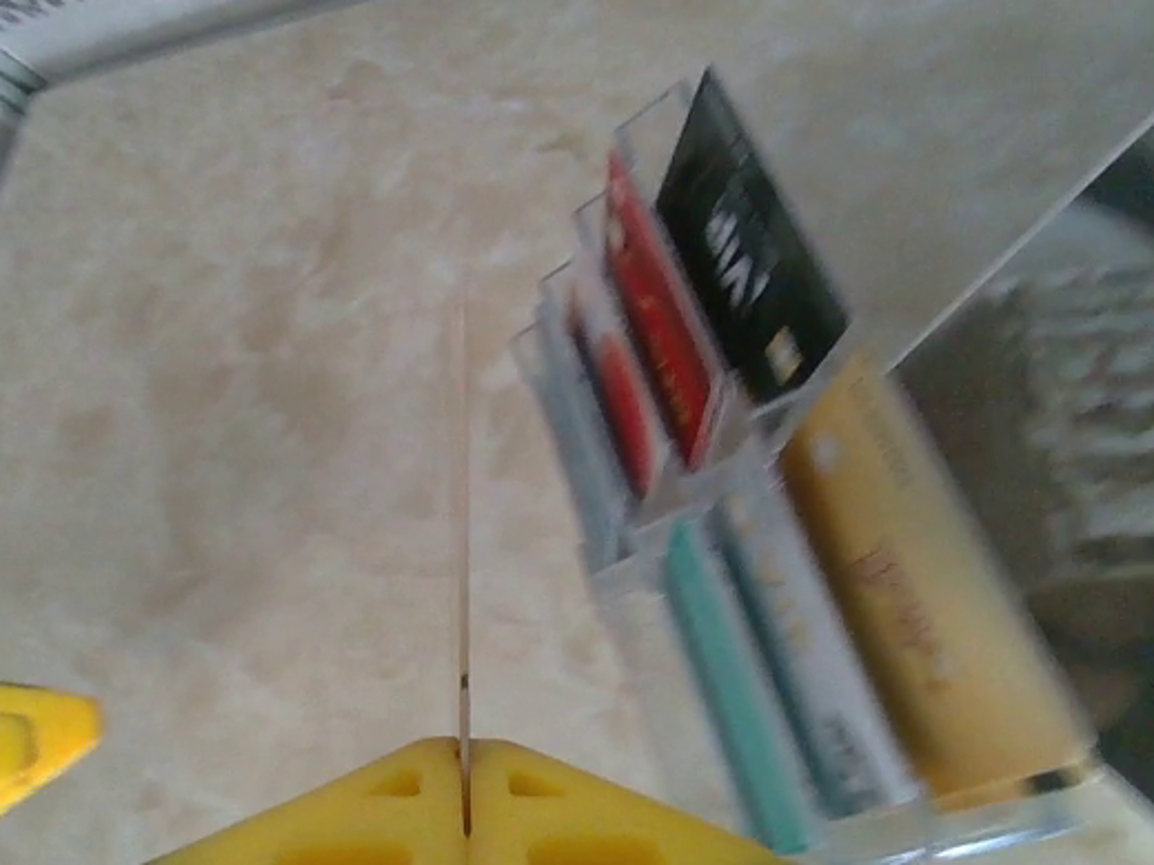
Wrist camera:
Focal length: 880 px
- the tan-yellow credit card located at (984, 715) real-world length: 3 inches
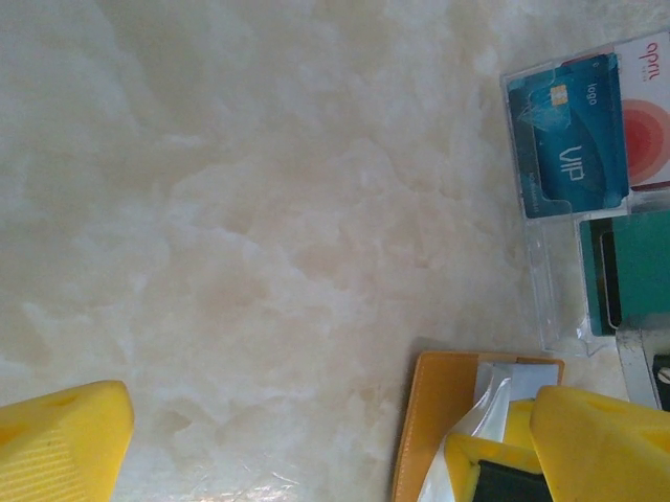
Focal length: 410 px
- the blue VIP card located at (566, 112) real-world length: 4 inches
